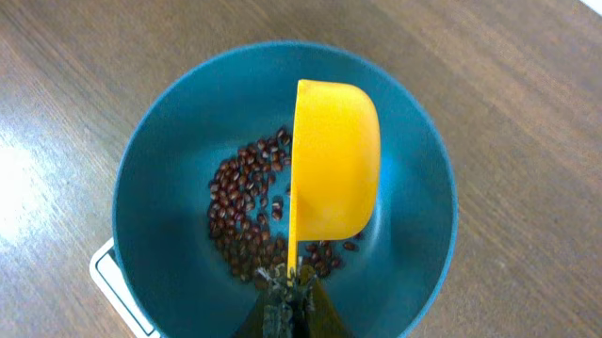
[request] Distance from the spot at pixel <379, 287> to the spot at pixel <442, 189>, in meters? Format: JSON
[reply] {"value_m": 0.067}
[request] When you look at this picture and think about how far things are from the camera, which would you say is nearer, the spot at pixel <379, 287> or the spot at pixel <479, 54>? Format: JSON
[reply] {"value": "spot at pixel <379, 287>"}
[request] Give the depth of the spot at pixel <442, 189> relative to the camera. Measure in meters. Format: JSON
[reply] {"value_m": 0.154}
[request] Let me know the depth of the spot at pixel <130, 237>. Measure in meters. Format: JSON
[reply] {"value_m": 0.151}
